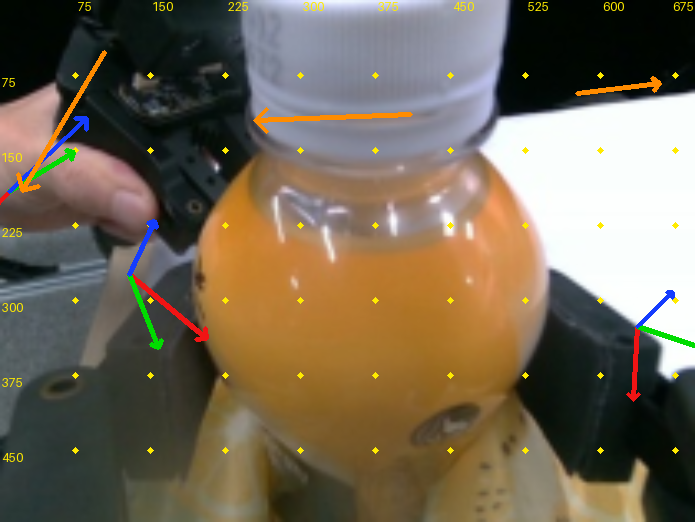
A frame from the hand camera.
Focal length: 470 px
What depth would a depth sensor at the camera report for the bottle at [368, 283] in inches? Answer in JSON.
{"estimate_in": 2.0}
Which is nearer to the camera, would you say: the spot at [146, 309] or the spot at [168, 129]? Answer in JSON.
{"estimate": "spot at [146, 309]"}
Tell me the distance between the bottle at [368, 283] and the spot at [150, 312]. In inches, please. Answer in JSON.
{"estimate_in": 1.7}
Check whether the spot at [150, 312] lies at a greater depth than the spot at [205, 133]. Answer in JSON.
{"estimate": false}
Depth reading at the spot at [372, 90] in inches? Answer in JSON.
{"estimate_in": 1.7}
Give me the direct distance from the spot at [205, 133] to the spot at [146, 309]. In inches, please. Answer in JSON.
{"estimate_in": 4.6}
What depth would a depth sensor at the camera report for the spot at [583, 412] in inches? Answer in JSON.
{"estimate_in": 3.0}
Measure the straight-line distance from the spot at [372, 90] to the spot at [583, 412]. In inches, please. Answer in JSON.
{"estimate_in": 2.4}
